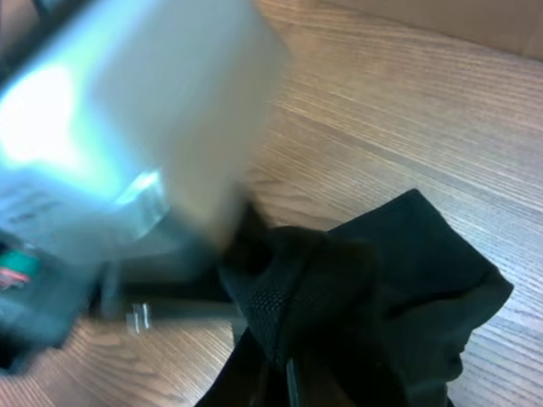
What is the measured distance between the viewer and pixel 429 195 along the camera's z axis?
0.41 m

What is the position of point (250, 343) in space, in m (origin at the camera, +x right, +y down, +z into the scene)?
(-0.004, 0.029, 0.076)

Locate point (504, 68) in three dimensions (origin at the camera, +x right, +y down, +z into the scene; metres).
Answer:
(0.266, -0.153, 0.413)

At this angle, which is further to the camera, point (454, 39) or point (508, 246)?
point (454, 39)

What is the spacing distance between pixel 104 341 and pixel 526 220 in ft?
1.73

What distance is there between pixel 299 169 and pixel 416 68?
0.19 meters

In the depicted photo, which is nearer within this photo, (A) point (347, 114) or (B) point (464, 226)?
(B) point (464, 226)

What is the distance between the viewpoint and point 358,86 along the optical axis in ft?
1.53

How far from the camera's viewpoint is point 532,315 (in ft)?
1.15

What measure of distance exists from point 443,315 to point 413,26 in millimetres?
350

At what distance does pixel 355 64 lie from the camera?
1.564 feet

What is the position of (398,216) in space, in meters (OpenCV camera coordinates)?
(0.141, 0.014, 0.408)

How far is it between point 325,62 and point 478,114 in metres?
0.20

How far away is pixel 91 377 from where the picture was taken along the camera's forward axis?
0.49m

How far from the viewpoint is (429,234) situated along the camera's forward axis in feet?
1.29

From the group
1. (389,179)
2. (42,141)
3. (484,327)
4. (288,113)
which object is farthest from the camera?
(288,113)

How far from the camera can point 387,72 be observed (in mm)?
459

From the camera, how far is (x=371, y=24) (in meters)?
0.48

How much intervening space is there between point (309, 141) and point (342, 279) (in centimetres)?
39.0

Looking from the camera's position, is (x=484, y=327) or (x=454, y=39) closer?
(x=484, y=327)

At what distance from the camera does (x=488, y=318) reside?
1.178 feet

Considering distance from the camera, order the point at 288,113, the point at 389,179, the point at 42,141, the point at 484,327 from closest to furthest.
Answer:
1. the point at 42,141
2. the point at 484,327
3. the point at 389,179
4. the point at 288,113
